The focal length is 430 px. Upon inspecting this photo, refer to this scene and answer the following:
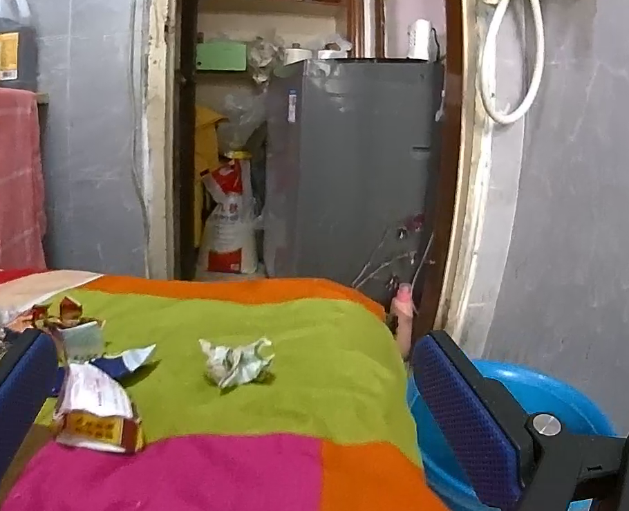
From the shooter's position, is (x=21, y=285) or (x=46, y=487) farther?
(x=21, y=285)

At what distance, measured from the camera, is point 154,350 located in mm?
316

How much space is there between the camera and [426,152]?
1.285 m

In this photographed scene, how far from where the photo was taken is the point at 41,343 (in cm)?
9.1

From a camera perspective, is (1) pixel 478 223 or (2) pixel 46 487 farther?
(1) pixel 478 223

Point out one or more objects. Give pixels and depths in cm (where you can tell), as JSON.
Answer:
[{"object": "crumpled paper ball", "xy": [238, 360], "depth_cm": 29.6}, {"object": "blue basin", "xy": [539, 405]}, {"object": "yellow-red packet", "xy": [98, 422], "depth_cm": 21.4}, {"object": "grey fridge", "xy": [356, 170], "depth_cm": 125.0}, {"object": "oil jug", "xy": [1, 39], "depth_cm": 54.3}]

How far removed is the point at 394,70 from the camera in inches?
46.43

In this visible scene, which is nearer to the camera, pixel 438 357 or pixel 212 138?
pixel 438 357

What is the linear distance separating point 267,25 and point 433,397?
2157 mm

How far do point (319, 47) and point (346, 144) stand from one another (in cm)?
104.2

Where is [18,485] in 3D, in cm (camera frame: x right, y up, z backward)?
(-15.4, -13.7, -16.9)

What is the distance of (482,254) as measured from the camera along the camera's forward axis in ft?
3.260

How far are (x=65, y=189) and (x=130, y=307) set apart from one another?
504 mm

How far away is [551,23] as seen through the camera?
72.8 centimetres

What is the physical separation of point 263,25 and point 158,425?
6.799 feet

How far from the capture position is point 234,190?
1.707 m

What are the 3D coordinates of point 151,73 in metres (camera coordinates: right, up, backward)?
(-0.305, 0.349, -0.718)

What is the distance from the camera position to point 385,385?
0.305 metres
